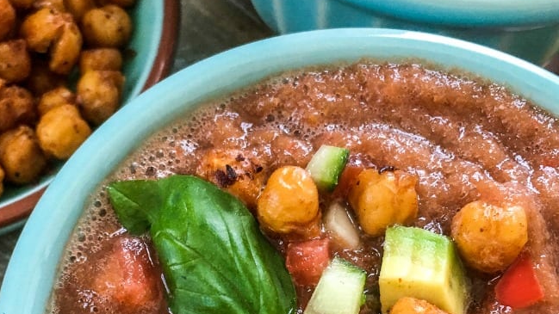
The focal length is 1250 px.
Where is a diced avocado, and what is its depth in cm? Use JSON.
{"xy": [422, 270], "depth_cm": 15.2}
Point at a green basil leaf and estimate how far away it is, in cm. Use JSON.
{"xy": [214, 261], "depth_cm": 15.7}
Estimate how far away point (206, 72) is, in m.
0.17
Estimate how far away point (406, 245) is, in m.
0.15
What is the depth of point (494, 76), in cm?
16.5
